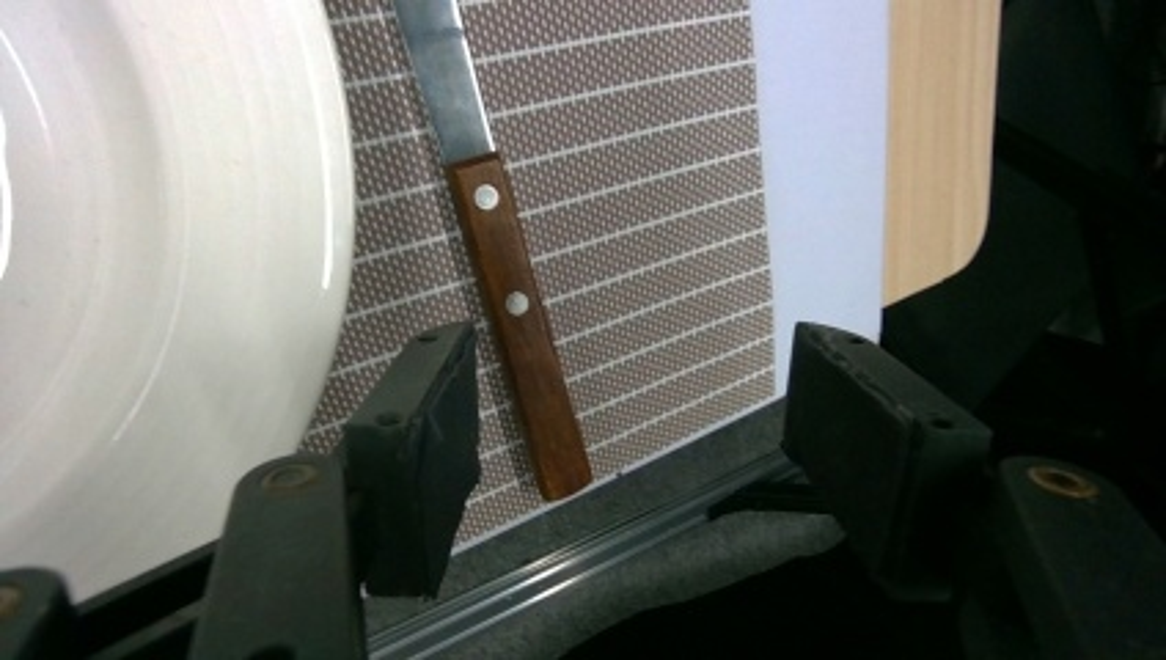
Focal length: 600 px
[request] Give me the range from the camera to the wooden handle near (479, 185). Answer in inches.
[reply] 5.5 in
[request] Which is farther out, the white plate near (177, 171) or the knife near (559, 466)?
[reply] the knife
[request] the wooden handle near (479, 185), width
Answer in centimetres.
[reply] 1.4 cm
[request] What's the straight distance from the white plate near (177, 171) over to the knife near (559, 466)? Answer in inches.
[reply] 4.5 in
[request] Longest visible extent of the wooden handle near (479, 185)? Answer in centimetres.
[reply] 9.5 cm
